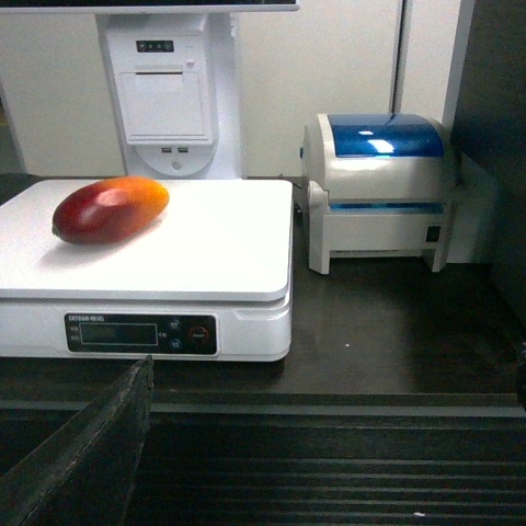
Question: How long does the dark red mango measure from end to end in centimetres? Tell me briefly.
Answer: The longest measurement of the dark red mango is around 11.2 cm.

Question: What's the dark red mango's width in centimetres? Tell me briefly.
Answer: The dark red mango has a width of 6.1 cm.

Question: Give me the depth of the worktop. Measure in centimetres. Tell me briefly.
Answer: The worktop appears at a camera distance of 46.4 cm.

